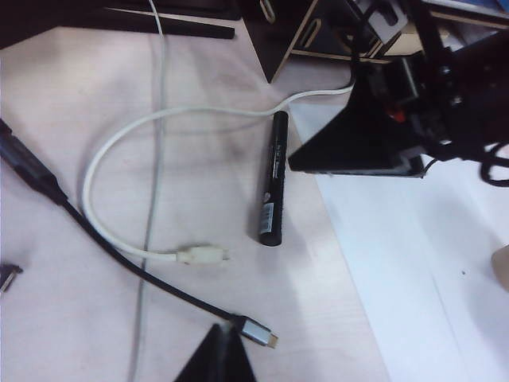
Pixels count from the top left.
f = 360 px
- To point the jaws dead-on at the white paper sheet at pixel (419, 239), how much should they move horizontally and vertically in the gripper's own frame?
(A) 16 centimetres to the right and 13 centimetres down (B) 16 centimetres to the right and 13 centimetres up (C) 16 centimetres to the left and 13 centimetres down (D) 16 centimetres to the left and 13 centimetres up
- A
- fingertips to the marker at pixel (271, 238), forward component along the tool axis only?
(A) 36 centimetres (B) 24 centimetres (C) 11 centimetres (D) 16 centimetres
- D
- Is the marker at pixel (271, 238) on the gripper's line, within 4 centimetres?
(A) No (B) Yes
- A
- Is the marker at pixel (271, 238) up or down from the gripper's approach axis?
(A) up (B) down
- B
